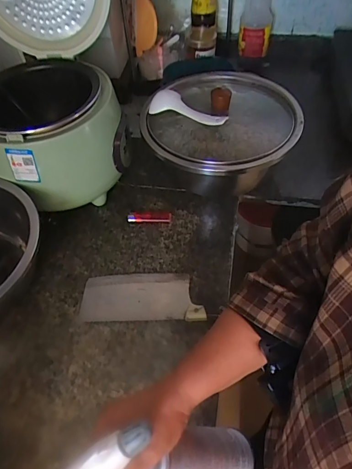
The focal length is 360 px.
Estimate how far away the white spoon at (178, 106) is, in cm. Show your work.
Opposite edges: (150, 102), (228, 117)
Real size across the view ≈ 15.5 cm
Size in the image = √((228 − 150)² + (117 − 102)²) = 79 px
Distance from the camera = focal length × real size / size in the image = 360 × 15.5 / 79 = 70.6 cm
